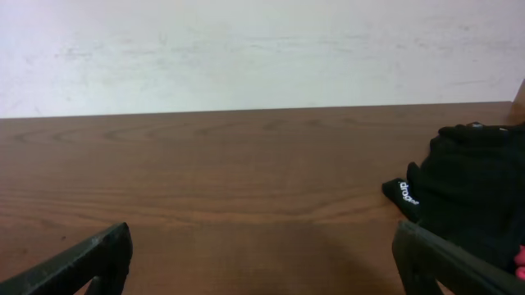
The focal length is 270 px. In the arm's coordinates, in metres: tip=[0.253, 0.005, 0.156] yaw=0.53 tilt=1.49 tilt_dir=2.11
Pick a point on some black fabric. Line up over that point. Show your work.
Black fabric: at (467, 181)
Going straight down, the gripper lands: below the image
Offset right in the image ≈ 0.231 m
Offset up in the image ≈ 0.183 m
Image right, in the arm's axes = (cos(yaw), sin(yaw)) = (cos(0.53), sin(0.53)) = (0.863, 0.506)
Image up, in the arm's axes = (-sin(yaw), cos(yaw)) = (-0.506, 0.863)
Move = offset right * image right + offset up * image up = 0.231 * (0.863, 0.506) + 0.183 * (-0.506, 0.863) = (0.107, 0.275) m
Goal = tip + move = (0.253, 0.005) + (0.107, 0.275) = (0.360, 0.280) m
Distance to move = sqrt(0.107^2 + 0.275^2) = 0.295 m
Already lined up (within 0.02 m)? 0.295 >= 0.02, so no
